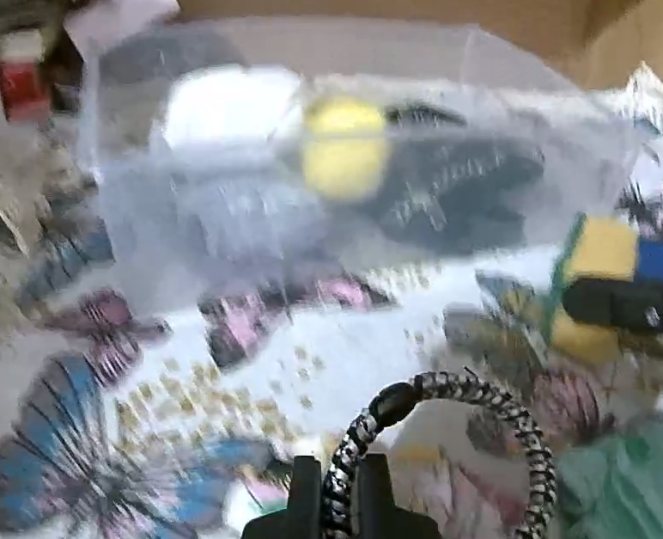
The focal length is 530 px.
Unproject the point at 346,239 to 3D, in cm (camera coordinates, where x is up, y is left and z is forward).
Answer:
(1.2, -0.6, 21.5)

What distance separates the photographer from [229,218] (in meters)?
0.186

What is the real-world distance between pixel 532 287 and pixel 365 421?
15.0cm

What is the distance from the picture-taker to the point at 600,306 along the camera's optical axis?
0.567ft

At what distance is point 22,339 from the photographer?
0.578 feet

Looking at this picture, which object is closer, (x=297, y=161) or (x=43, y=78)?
(x=297, y=161)

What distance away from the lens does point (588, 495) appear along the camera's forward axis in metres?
0.135

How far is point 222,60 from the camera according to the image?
30.2cm

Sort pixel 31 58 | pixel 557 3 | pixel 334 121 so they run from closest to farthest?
pixel 334 121, pixel 31 58, pixel 557 3

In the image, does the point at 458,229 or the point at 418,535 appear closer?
the point at 418,535

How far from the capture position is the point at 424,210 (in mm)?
219

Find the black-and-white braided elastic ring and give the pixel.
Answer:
[441,471]

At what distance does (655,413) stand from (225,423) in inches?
6.78

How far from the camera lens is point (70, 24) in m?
0.285

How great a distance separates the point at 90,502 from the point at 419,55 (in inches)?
13.24

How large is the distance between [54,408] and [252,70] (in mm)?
175

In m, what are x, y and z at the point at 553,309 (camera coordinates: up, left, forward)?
(-0.014, -0.088, 0.196)

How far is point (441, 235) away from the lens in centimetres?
23.4
